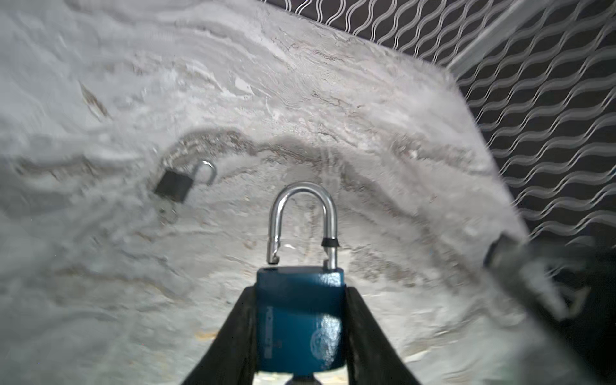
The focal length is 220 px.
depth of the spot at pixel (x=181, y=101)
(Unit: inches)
11.8 in
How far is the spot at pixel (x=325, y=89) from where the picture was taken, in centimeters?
42.3 cm
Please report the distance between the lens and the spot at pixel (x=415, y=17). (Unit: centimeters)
56.0 cm
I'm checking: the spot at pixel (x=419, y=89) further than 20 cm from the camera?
yep
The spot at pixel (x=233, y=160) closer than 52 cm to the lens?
yep
